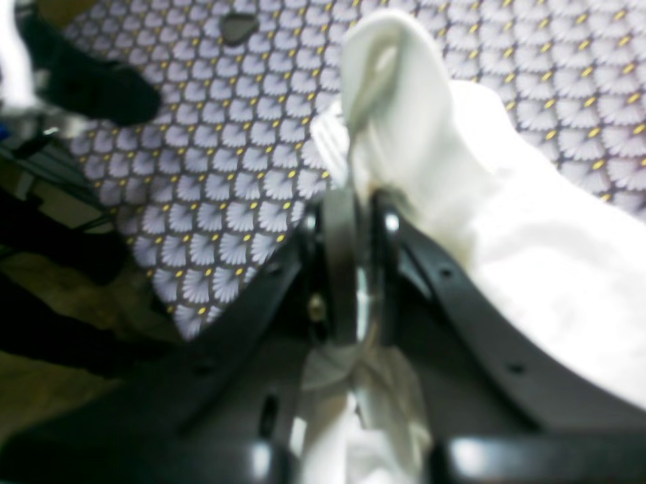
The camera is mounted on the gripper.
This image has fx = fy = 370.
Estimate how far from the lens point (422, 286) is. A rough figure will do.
Approx. 8 centimeters.
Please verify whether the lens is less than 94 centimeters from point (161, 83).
Yes.
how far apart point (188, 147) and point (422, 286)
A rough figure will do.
Approx. 33 centimeters.
